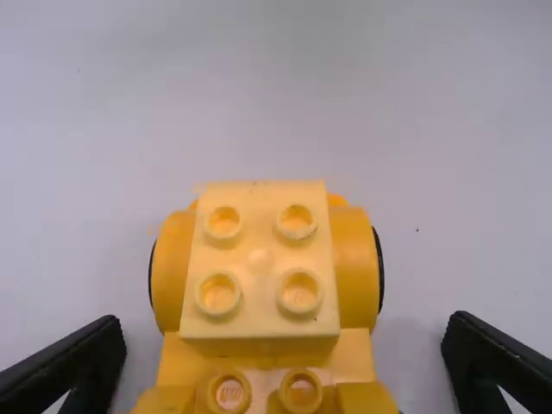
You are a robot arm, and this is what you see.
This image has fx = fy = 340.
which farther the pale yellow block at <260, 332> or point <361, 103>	point <361, 103>
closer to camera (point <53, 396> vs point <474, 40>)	point <53, 396>
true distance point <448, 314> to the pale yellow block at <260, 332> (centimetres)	6.8
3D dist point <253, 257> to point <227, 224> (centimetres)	1.1
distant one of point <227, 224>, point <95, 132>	point <95, 132>
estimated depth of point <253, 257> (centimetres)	7.5
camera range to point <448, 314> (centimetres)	10.5
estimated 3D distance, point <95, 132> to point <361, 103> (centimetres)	12.4
